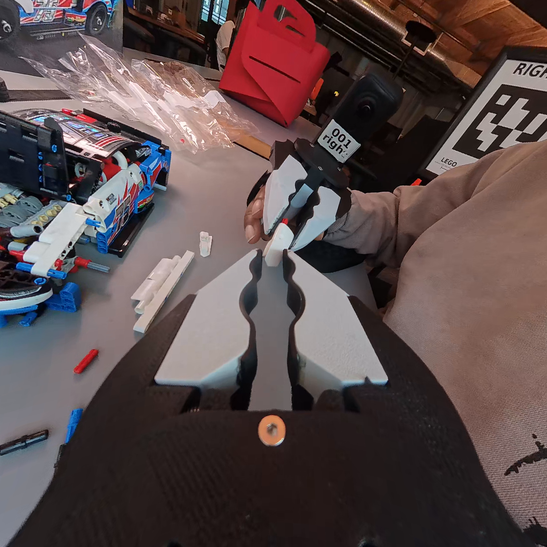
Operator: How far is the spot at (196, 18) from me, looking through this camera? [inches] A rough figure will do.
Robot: 152 inches
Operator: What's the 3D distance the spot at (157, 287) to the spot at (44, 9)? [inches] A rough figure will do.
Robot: 21 inches
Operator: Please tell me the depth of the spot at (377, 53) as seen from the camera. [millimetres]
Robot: 4801 millimetres
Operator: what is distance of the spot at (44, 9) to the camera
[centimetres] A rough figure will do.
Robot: 37 centimetres
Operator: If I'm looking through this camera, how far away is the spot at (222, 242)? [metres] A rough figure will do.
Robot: 0.29 metres
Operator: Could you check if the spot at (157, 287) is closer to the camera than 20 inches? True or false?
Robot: True
